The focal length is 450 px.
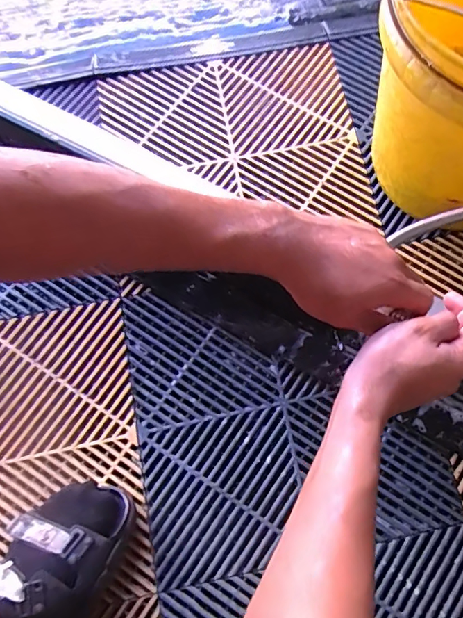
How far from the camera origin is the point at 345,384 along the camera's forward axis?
1.109ft

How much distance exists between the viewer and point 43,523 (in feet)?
1.828

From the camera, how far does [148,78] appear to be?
83.8 centimetres

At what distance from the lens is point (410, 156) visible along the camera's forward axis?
0.575m

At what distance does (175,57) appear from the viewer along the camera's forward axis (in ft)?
2.772

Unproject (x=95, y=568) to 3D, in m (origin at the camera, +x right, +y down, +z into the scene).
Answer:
(-0.152, 0.303, 0.527)

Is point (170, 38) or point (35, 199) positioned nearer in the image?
point (35, 199)

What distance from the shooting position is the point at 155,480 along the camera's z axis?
0.594m

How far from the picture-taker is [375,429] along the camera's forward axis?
0.310 metres

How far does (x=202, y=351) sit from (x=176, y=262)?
325 millimetres

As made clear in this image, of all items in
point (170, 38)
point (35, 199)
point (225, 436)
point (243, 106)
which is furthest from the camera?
point (170, 38)

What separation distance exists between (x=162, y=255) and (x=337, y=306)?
13.3cm

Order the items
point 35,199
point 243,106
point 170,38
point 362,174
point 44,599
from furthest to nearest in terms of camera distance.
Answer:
point 170,38
point 243,106
point 362,174
point 44,599
point 35,199

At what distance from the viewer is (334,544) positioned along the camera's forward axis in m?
0.262

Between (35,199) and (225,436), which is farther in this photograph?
(225,436)

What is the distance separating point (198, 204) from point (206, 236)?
0.069ft

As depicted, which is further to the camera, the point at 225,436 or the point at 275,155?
the point at 275,155

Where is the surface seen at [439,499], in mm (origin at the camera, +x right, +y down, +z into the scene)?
(270, 246, 524)

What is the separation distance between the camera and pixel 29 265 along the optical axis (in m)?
0.320

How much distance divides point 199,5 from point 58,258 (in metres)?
0.793

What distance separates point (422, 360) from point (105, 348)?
1.551 ft

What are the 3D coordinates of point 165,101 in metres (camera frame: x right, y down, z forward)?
(-0.094, -0.329, 0.808)

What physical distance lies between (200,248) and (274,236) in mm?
54
